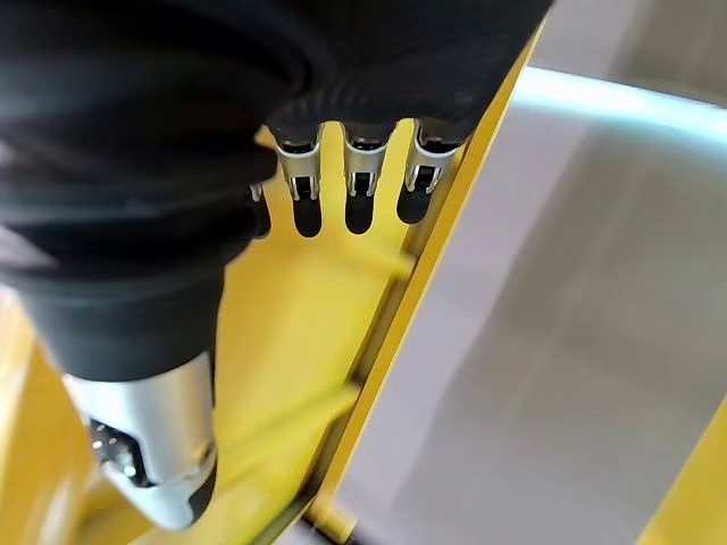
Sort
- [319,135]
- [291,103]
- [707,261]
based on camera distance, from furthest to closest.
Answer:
1. [707,261]
2. [319,135]
3. [291,103]

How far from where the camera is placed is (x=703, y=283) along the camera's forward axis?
1.695 feet

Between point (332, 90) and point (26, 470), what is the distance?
15.8 centimetres

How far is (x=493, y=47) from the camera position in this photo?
0.06m

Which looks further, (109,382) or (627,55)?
(627,55)

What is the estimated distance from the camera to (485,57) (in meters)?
0.06

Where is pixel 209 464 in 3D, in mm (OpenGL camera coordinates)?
(-32, -41, -84)

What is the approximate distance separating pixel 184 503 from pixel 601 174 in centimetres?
70.6

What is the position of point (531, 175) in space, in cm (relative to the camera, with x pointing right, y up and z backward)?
(31.7, 19.7, -61.8)

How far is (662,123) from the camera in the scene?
546 millimetres

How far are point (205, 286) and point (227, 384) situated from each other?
0.18m

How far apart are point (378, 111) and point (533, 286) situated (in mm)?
622

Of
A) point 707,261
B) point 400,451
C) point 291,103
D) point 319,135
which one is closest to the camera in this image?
point 291,103

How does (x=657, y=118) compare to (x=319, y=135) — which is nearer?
(x=319, y=135)

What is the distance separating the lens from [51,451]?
129mm

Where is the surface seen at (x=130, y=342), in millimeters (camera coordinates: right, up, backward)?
(-37, -9, -62)

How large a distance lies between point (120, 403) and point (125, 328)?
1.7 cm

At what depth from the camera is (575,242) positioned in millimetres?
587

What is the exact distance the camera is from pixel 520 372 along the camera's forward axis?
1.998 ft

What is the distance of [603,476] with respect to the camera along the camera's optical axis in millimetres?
551

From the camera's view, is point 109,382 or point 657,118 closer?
point 109,382

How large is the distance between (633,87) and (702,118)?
108mm

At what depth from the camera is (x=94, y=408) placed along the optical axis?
68mm
